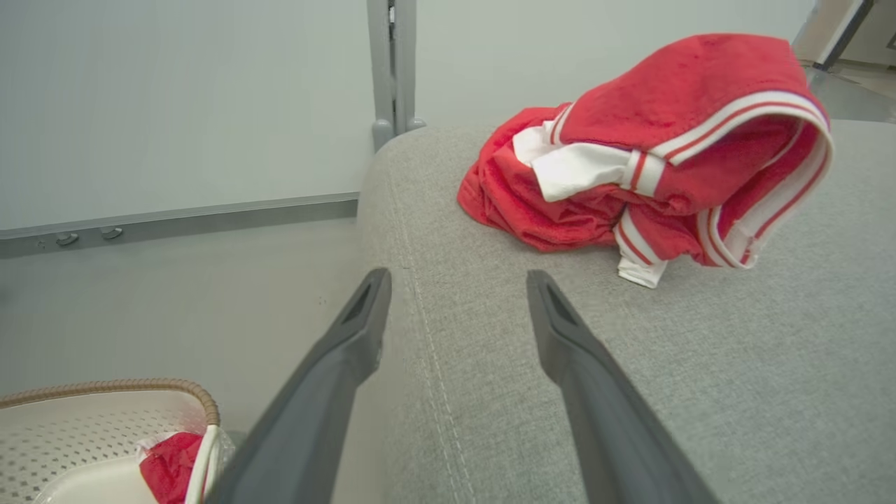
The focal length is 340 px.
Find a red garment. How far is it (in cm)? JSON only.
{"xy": [680, 159], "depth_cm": 16.9}
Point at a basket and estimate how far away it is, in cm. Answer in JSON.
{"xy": [73, 425], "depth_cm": 34.7}
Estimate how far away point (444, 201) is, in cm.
28.9
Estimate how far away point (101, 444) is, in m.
0.37
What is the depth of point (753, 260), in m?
0.18
